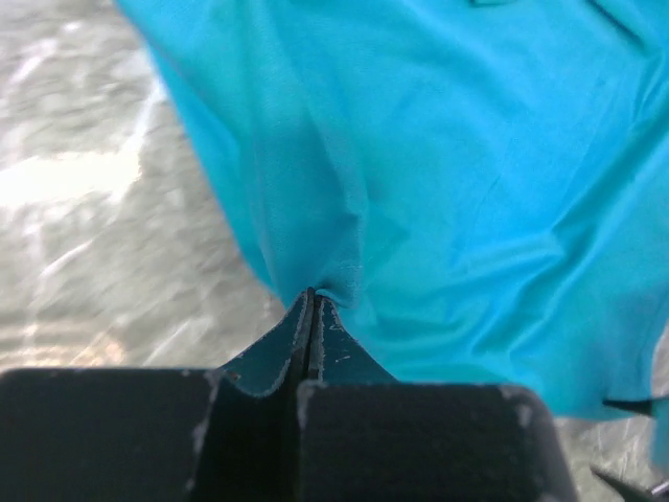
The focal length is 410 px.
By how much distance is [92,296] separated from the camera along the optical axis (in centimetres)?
22.0

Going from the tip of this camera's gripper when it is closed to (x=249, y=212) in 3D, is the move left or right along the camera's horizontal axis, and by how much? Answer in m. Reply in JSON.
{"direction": "left", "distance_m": 0.042}

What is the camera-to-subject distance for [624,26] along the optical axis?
306 mm

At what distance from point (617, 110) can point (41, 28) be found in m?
0.39

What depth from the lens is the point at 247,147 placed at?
0.23m

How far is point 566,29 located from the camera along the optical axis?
29.6 centimetres

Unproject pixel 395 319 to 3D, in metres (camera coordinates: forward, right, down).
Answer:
(0.287, 0.044, 0.046)

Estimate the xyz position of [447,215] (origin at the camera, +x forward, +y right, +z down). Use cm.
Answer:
(28.8, 8.1, -2.7)

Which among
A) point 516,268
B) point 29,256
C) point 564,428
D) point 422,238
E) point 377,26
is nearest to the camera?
point 29,256

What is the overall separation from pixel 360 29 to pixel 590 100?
197 mm

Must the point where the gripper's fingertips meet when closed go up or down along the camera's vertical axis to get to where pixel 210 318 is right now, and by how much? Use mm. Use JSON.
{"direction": "down", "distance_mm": 21}

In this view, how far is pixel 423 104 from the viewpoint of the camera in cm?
26.8

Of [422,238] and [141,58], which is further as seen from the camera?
[422,238]

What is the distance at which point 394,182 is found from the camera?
270 mm

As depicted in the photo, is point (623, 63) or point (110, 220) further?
point (623, 63)

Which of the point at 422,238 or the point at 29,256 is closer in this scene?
the point at 29,256

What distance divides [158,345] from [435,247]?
18.9 centimetres

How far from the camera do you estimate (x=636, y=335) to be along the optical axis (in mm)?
379

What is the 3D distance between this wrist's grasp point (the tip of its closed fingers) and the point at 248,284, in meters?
0.11

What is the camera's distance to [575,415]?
0.37 metres

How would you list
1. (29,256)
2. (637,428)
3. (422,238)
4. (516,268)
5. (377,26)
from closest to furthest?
(29,256), (377,26), (422,238), (516,268), (637,428)

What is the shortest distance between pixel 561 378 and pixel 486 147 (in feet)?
0.70

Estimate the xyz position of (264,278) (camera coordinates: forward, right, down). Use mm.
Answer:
(250, -41, 15)

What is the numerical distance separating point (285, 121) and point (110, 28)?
98 millimetres

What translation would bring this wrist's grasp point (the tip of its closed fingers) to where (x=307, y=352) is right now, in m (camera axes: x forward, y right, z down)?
(-0.057, 0.000, 0.005)

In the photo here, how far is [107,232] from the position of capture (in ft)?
0.71

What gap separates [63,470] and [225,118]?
0.717ft
